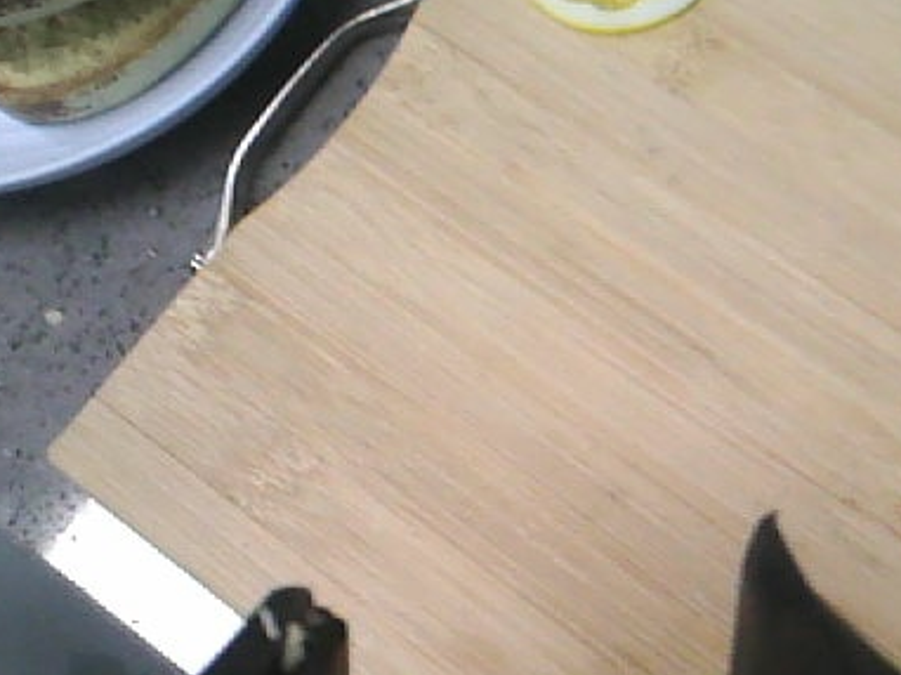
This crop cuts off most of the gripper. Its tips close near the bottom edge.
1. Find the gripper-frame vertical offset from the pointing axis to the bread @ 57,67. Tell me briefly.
Shift 2.9 cm up.
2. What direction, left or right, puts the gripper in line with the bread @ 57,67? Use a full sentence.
With the gripper as reference, the bread @ 57,67 sits to the left.
